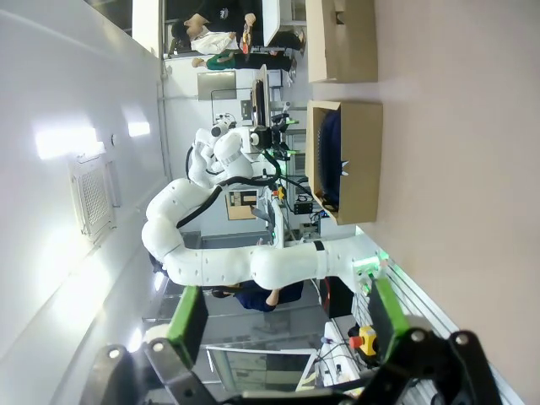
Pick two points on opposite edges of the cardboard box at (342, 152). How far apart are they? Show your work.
Real size ≈ 23.5 cm
Endpoints: (340, 224), (345, 101)
Apparent size = √((345 − 340)² + (224 − 101)²) = 123 px
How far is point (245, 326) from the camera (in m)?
4.954
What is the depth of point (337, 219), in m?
0.587
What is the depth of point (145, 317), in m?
3.779
